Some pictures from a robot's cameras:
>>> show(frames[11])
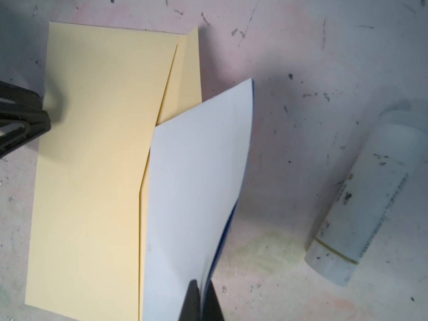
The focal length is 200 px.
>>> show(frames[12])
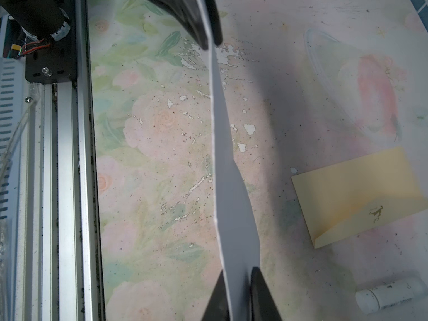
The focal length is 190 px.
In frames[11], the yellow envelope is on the left.
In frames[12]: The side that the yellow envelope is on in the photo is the right.
